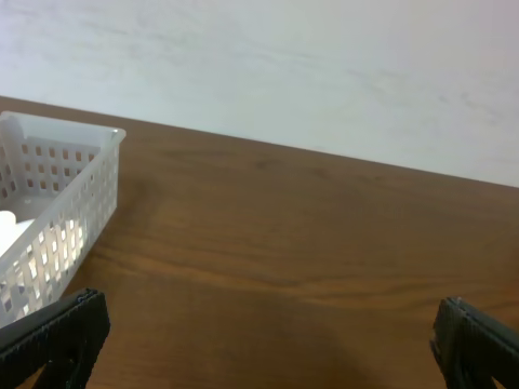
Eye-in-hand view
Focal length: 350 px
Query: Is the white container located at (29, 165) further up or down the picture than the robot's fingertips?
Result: up
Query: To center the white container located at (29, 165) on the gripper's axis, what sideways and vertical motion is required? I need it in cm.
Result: left by 25.5 cm; down by 5.6 cm
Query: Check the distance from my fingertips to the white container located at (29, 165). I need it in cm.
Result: 37.9 cm
